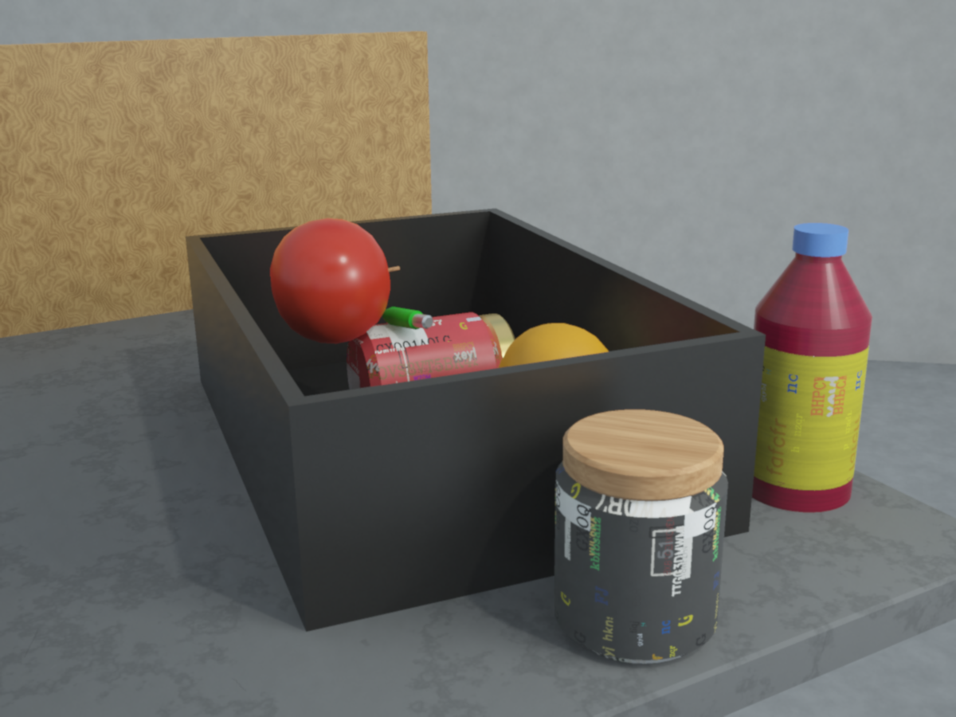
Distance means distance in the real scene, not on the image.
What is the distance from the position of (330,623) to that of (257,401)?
0.126 metres

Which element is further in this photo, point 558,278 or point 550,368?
point 558,278

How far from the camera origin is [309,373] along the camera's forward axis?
2.817 ft

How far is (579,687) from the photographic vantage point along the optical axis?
475 mm

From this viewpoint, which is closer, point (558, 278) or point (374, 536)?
point (374, 536)

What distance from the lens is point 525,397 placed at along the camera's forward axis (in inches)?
20.62

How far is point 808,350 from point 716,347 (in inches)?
2.83

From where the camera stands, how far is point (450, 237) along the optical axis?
88.4 cm

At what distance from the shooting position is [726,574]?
0.564 meters

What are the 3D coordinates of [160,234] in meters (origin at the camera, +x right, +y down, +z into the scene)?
(-0.319, -0.125, 1.056)

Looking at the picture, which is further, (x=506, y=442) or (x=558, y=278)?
(x=558, y=278)

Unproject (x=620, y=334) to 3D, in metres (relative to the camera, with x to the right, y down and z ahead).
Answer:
(0.095, -0.016, 0.702)

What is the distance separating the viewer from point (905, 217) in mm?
2936

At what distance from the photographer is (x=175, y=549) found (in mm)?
597

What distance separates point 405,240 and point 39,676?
1.564 feet

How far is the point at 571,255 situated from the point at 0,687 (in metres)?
0.456

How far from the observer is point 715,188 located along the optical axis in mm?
3006

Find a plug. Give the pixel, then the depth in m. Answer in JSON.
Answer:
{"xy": [407, 319], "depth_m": 0.703}
